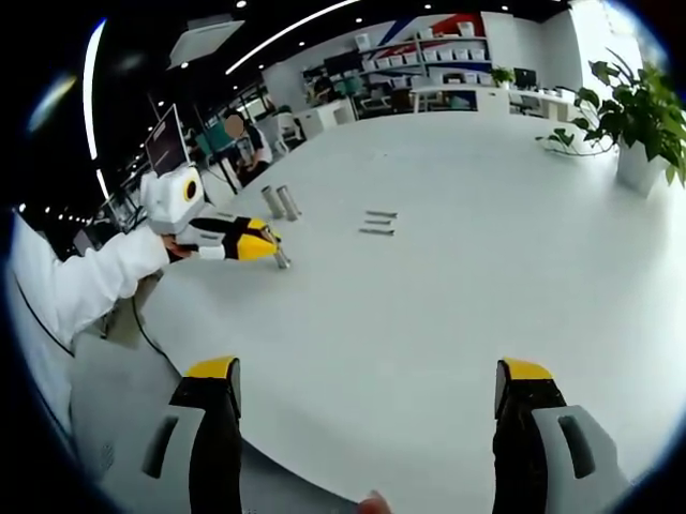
Input: Checking: how far is pixel (444, 106) from my camera right now? No need to be exact.
Output: 351 cm.
Input: Pixel (349, 233) or pixel (354, 114): which one is nearer the camera?
Output: Pixel (349, 233).
Input: Of pixel (428, 307) and pixel (206, 261), which is a longer way from the camera?
Output: Pixel (206, 261).
Input: What depth does the camera see pixel (202, 292) at? No need to be exact.
Output: 33 cm.
Input: Is pixel (497, 232) less than 10 cm out from the lens?
Output: No.
Input: Length of the straight line joining pixel (444, 106) and pixel (206, 261)? No need to be exact.
Output: 483 cm.
